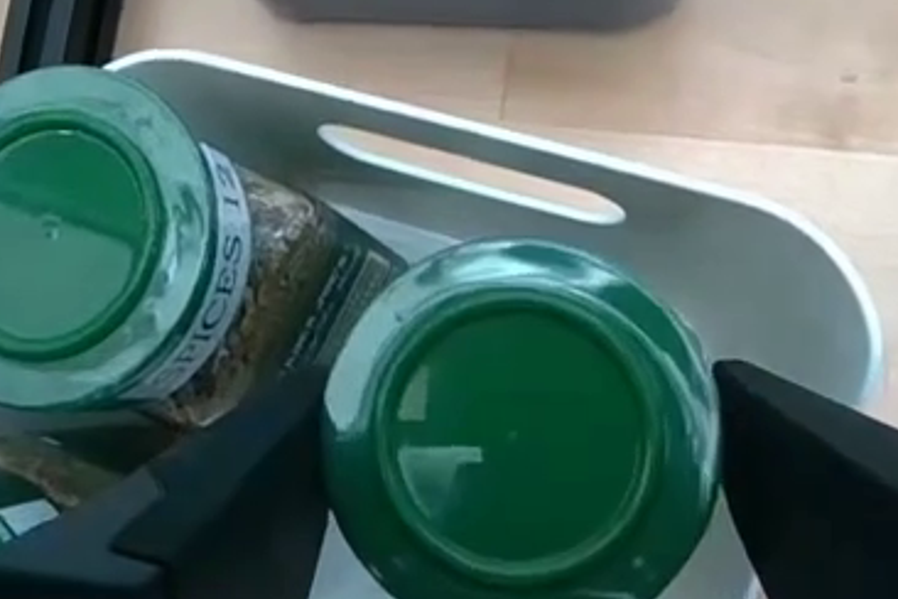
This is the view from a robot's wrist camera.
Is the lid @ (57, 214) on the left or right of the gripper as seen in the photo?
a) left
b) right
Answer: a) left
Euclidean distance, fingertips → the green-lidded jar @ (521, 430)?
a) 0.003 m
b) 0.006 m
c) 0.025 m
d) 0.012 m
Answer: c) 0.025 m
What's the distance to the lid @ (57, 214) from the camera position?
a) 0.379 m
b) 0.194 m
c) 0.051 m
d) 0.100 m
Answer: d) 0.100 m
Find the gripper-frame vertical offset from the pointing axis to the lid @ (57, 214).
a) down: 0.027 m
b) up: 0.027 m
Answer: b) up: 0.027 m
